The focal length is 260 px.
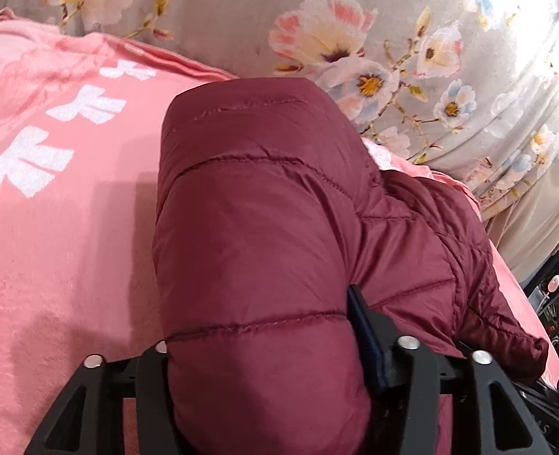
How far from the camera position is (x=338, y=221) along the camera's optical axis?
11.3cm

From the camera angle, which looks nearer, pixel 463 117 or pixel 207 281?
pixel 207 281

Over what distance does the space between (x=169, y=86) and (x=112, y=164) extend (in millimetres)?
245

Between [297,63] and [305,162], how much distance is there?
1.477 ft

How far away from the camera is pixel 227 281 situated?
7.5 cm

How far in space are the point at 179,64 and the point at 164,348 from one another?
512mm

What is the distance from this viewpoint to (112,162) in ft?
0.69

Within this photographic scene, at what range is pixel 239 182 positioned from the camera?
0.10m

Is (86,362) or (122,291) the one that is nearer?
(86,362)

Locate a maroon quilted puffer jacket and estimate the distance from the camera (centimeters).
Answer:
[259, 221], 8.8 centimeters

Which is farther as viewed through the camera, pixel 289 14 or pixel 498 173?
pixel 498 173

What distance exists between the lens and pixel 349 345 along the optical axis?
76 millimetres

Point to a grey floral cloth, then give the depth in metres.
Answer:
[349,24], 0.376 metres

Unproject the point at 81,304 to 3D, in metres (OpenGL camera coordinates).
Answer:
(-0.112, -0.044, -0.113)

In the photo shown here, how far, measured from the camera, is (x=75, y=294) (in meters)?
0.12

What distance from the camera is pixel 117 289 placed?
0.13 metres

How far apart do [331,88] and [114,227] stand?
519mm

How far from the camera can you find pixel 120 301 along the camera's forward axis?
0.424 feet

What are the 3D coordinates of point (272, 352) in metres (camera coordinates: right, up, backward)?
(-0.002, -0.033, -0.063)
